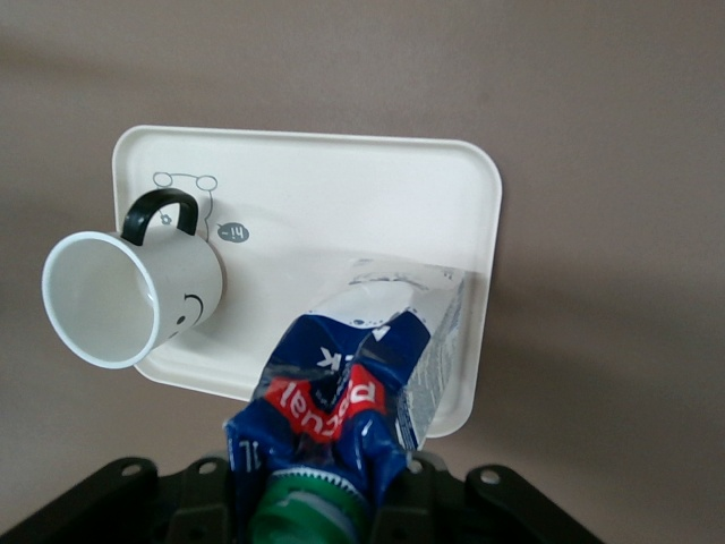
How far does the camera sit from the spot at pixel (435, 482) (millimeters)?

115 mm.

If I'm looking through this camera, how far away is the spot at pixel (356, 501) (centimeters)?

11.8 cm.

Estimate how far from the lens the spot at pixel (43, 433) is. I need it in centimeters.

45.9 cm.

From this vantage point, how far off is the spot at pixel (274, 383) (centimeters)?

14.9 cm.

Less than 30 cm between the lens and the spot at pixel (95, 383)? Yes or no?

No.

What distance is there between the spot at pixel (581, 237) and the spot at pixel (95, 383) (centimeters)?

45.0 cm.

